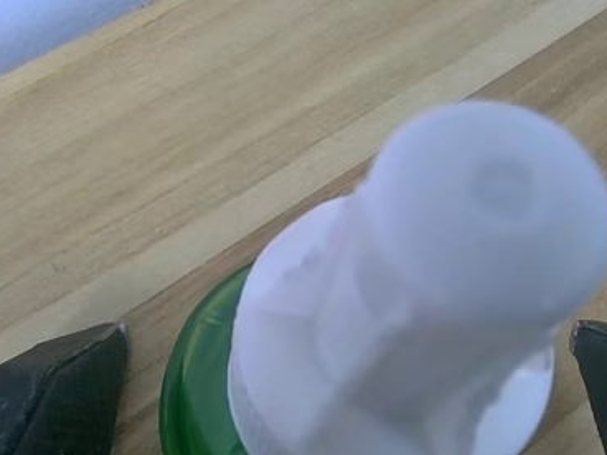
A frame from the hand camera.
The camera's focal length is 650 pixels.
Looking through the camera, the small bottle at column 376, row 373 is about 2.2 in away.
The z-distance from the camera to pixel column 42, row 198 is 5.1 in.
In the real scene, the small bottle at column 376, row 373 and pixel column 520, row 4 are separated by 5.8 in, point to point.
Between pixel column 89, row 167 and pixel column 42, row 198, the distance is 0.5 in.
